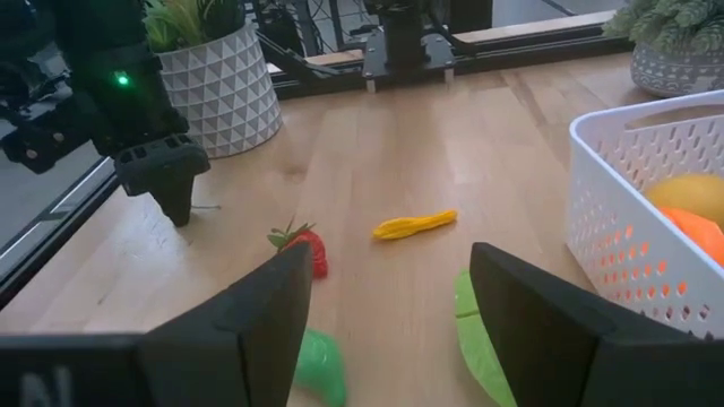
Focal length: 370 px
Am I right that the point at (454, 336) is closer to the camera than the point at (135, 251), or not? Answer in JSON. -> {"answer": true}
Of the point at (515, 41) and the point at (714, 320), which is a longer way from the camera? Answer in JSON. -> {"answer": "point at (515, 41)"}
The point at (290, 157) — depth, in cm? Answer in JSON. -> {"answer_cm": 41}
